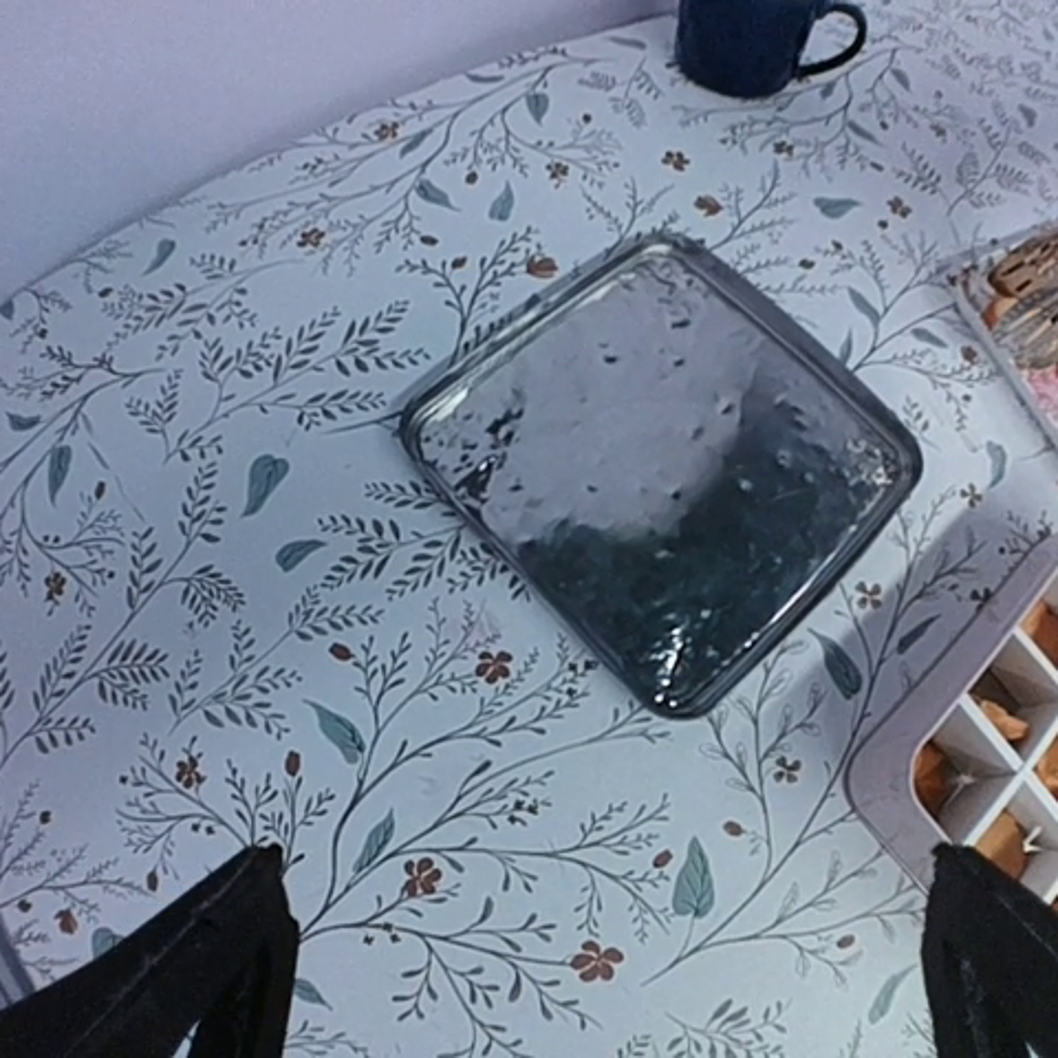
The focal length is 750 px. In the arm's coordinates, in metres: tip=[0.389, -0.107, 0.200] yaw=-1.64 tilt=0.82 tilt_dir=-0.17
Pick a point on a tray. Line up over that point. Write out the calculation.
Tray: at (664, 452)
Where the gripper would land: (559, 833)
Error right in the image ≈ 0.044 m
Error up in the image ≈ 0.162 m
Image right, in the arm's axes = (cos(yaw), sin(yaw)) = (cos(-1.64), sin(-1.64)) = (-0.069, -0.998)
Image up, in the arm's axes = (-sin(yaw), cos(yaw)) = (0.998, -0.069)
Move = error right × image right + error up × image up = 0.044 × (-0.069, -0.998) + 0.162 × (0.998, -0.069) = (0.159, -0.055) m
Goal = tip + move = (0.389, -0.107) + (0.159, -0.055) = (0.548, -0.162) m
Distance to move = √(0.159² + (-0.055)²) = 0.168 m
Lined up already (within 0.02 m)? 0.168 ≥ 0.02, so no
